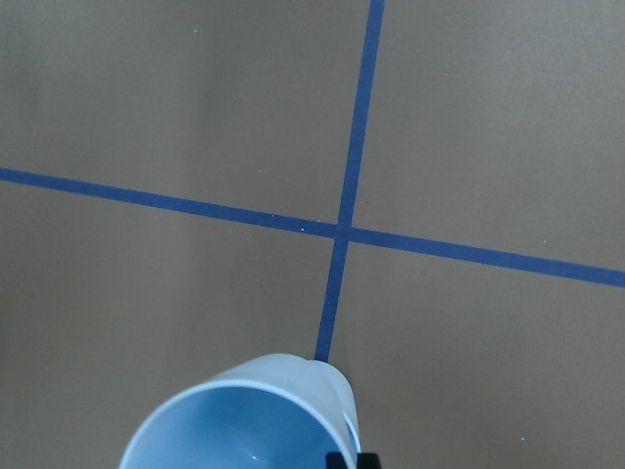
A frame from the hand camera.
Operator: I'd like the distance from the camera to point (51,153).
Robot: ~0.352 metres
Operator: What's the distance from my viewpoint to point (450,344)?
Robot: ~0.304 metres
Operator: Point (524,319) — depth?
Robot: ~0.296 metres
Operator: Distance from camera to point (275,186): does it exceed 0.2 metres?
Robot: yes
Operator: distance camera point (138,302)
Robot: ~0.340 metres
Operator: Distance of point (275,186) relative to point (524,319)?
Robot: ~0.190 metres
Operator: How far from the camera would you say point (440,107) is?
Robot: ~0.305 metres
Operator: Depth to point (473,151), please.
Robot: ~0.301 metres
